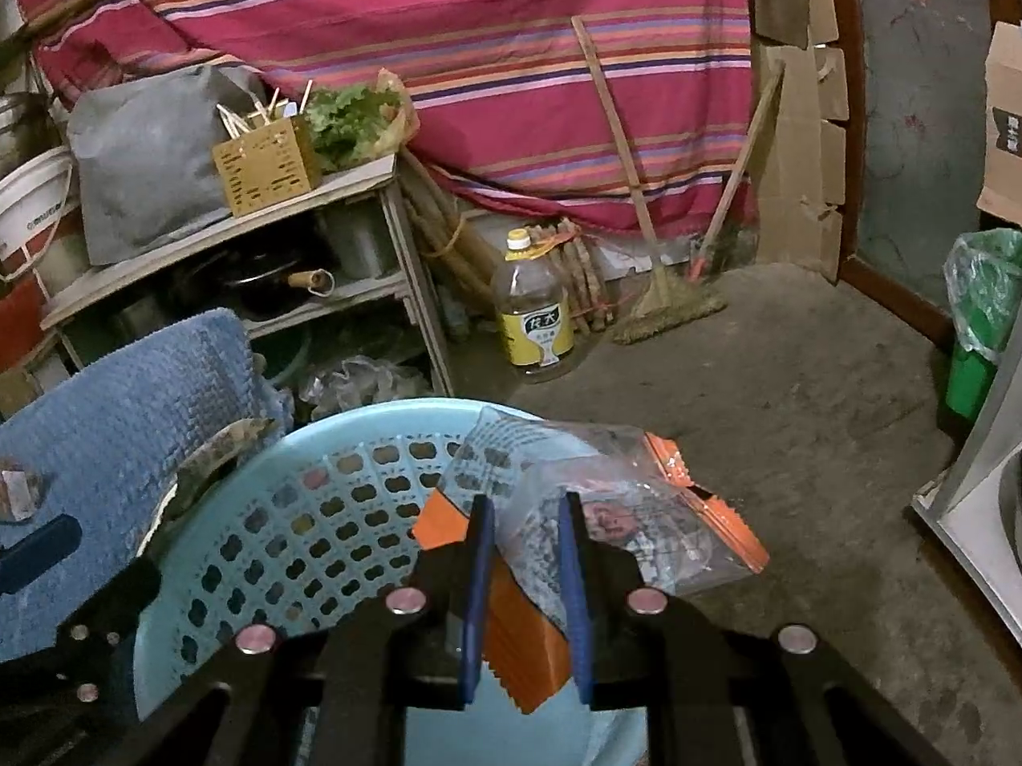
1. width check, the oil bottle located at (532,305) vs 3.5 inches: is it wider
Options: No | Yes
Yes
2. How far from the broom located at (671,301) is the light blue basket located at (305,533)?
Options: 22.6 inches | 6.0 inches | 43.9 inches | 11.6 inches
43.9 inches
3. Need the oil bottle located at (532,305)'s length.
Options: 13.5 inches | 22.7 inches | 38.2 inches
13.5 inches
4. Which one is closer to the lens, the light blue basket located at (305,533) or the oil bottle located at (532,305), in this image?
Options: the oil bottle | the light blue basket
the light blue basket
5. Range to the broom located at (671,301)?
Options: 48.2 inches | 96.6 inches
48.2 inches
